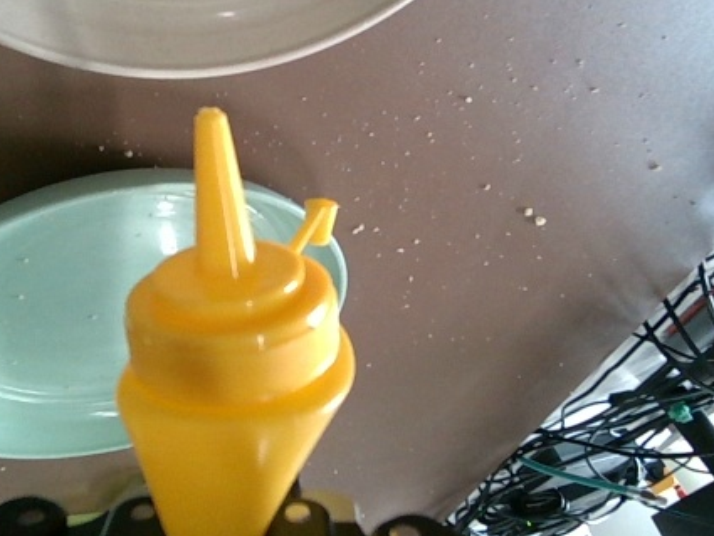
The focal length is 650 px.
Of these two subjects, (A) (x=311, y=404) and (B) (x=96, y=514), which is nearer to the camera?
(A) (x=311, y=404)

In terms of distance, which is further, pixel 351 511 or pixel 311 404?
pixel 351 511

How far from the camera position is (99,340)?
0.999ft

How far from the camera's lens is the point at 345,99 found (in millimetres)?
251

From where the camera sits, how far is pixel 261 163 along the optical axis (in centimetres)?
26.0

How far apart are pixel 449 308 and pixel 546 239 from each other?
0.076 meters

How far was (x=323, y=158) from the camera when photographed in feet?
0.894

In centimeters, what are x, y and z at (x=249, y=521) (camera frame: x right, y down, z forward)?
(-1.8, 4.2, 11.0)

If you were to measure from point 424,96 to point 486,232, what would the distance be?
0.129 metres

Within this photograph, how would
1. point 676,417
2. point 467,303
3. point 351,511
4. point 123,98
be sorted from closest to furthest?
point 351,511, point 123,98, point 467,303, point 676,417

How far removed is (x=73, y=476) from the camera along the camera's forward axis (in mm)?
417

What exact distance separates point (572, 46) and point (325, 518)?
0.235m

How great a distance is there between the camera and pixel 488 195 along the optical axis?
0.347 m

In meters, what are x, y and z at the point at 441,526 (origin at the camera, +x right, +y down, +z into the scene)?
(0.014, 0.045, 0.116)

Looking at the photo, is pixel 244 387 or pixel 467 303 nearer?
pixel 244 387

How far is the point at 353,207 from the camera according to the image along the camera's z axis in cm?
30.9

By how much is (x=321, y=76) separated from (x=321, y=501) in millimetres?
155

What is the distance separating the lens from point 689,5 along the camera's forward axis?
0.954 ft

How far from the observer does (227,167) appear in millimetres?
110

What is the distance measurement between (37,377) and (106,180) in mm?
147

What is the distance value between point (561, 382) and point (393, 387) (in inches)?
9.61

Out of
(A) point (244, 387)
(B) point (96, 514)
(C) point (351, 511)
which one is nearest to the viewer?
(A) point (244, 387)

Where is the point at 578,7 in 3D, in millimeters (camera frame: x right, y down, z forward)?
(89, -105, 263)
